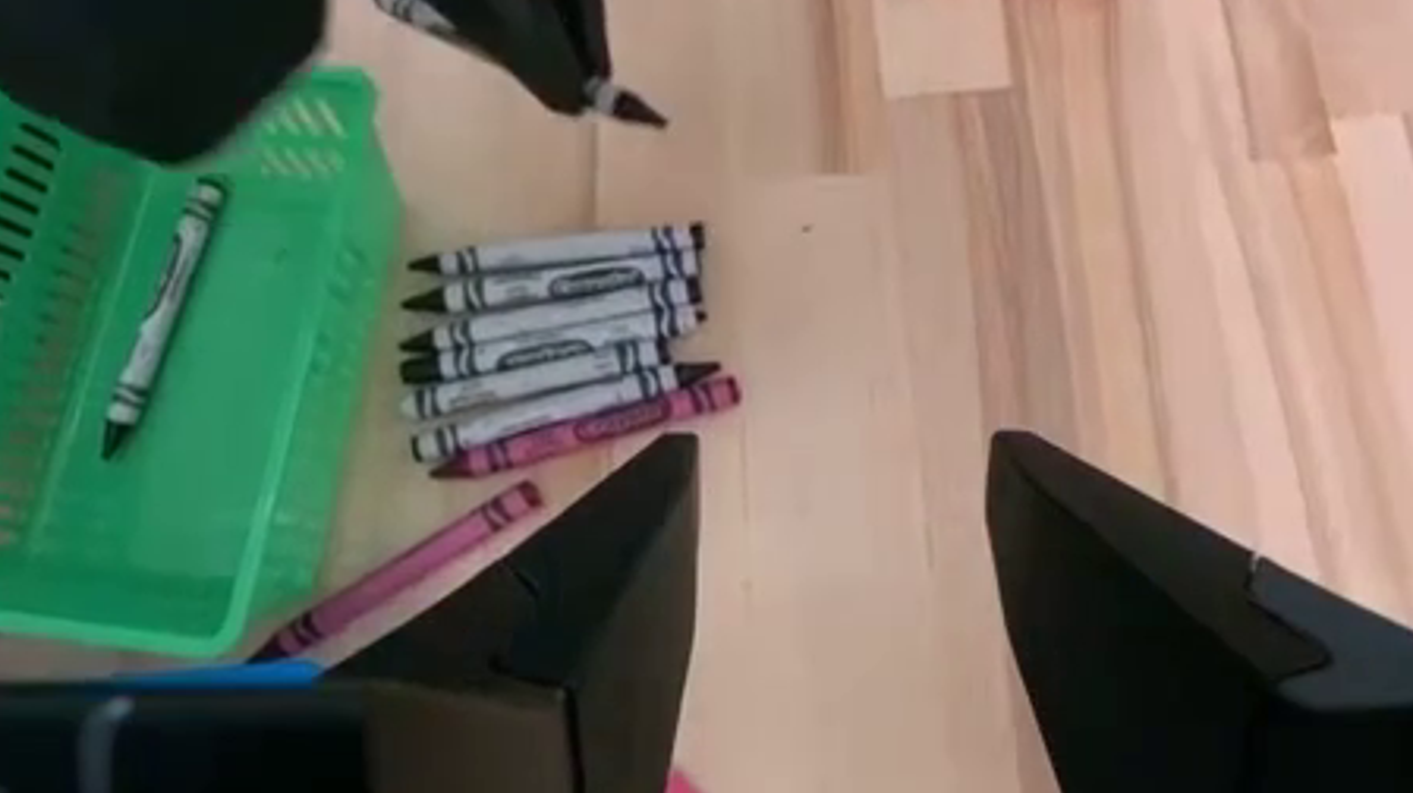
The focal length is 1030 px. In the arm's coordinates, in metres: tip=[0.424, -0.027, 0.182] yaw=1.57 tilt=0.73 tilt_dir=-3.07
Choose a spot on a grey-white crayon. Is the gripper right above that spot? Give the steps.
Grey-white crayon: at (445, 398)
Where the gripper would land: (836, 599)
Offset right in the image ≈ -0.113 m
Offset up in the image ≈ 0.056 m
Image right, in the arm's axes = (cos(yaw), sin(yaw)) = (cos(1.57), sin(1.57)) = (0.001, 1.000)
Image up, in the arm's axes = (-sin(yaw), cos(yaw)) = (-1.000, 0.001)
Move = offset right × image right + offset up × image up = -0.113 × (0.001, 1.000) + 0.056 × (-1.000, 0.001) = (-0.056, -0.113) m
Target = tip + move = (0.424, -0.027) + (-0.056, -0.113) = (0.368, -0.140) m
Length of the move = √((-0.056)² + (-0.113)²) = 0.126 m
Lined up (within 0.02 m)? 0.126 ≥ 0.02, so no
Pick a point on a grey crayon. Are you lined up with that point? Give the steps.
Grey crayon: at (552, 284)
Where the gripper would land: (836, 599)
Offset right in the image ≈ -0.083 m
Offset up in the image ≈ 0.090 m
Image right, in the arm's axes = (cos(yaw), sin(yaw)) = (cos(1.57), sin(1.57)) = (0.001, 1.000)
Image up, in the arm's axes = (-sin(yaw), cos(yaw)) = (-1.000, 0.001)
Move = offset right × image right + offset up × image up = -0.083 × (0.001, 1.000) + 0.090 × (-1.000, 0.001) = (-0.090, -0.083) m
Target = tip + move = (0.424, -0.027) + (-0.090, -0.083) = (0.334, -0.110) m
Length of the move = √((-0.090)² + (-0.083)²) = 0.122 m
Lined up (within 0.02 m)? 0.122 ≥ 0.02, so no
